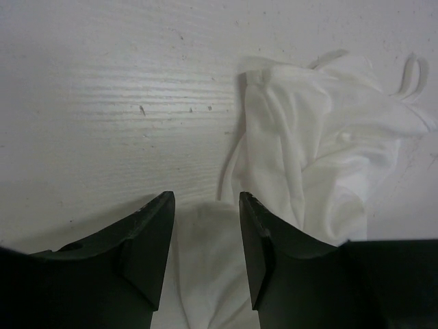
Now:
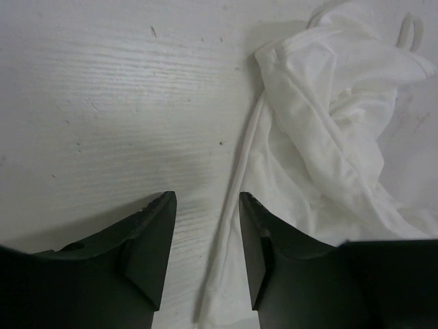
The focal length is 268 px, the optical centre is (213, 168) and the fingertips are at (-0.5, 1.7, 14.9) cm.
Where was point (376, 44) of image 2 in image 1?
[374, 93]
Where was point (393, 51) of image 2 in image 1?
[392, 102]
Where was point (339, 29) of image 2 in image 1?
[334, 77]
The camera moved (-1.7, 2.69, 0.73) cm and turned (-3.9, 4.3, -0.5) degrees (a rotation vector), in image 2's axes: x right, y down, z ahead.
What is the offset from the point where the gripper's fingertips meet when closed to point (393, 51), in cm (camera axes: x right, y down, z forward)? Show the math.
Same point in image 1: (392, 102)
Lens distortion: small
Without the rotation = (392, 102) rotated by (3.9, -4.3, 0.5) degrees = (368, 87)
Shift in y = 87 - 51 = 36 px
Pixels from centre = 87 - 168 = -81 px
Depth = (focal length * move down - pixels from centre * move ahead) / shift = (268 * 2.69 - (-81) * 0.73) / 36 = (720.92 - (-59.13)) / 36 = 780.05 / 36 = 21.7 cm
Right of the camera ≈ 14.7 cm
Down from the camera ≈ -9.6 cm
Offset = (right, down, depth) - fingertips = (14.7, -9.6, 21.7) - (-0.5, 1.7, 14.9) = (15.2, -11.3, 6.8) cm
Between the fingers? no
